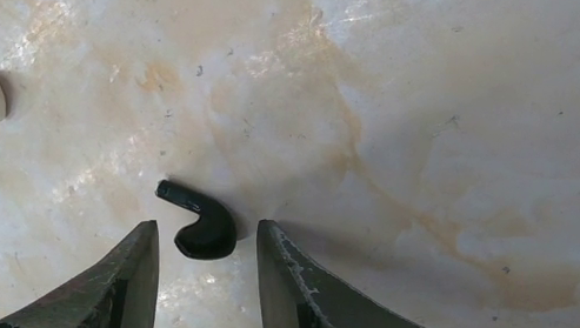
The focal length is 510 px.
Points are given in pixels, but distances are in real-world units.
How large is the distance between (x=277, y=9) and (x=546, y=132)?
2.66 inches

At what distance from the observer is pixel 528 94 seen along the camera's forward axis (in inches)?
4.51

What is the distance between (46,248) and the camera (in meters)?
0.20

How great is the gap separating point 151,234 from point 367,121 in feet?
0.20

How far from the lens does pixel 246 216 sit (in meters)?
0.15

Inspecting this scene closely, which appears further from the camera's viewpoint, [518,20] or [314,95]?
[314,95]

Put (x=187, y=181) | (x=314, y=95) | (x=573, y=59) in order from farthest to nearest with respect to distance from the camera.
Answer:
(x=187, y=181) > (x=314, y=95) > (x=573, y=59)

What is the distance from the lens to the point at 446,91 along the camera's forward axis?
121 millimetres

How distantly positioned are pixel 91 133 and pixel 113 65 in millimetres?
27

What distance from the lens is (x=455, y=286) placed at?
0.13m

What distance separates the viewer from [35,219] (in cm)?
19.5

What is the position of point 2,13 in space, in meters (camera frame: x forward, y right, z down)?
(0.168, -0.102, -0.054)

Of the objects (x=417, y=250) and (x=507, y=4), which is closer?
(x=507, y=4)

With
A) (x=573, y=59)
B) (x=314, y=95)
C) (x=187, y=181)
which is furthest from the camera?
(x=187, y=181)

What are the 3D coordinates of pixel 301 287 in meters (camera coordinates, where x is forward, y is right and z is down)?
(0.094, 0.002, 0.023)

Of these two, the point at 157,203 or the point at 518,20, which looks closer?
the point at 518,20

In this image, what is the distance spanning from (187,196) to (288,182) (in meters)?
0.03

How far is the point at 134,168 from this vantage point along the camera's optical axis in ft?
0.54

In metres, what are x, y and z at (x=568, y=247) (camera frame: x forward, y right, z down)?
(0.121, 0.061, 0.019)

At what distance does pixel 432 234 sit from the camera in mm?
132

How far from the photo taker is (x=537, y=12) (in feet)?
0.36

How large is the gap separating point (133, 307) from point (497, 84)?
8.9 cm

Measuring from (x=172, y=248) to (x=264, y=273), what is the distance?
0.161ft
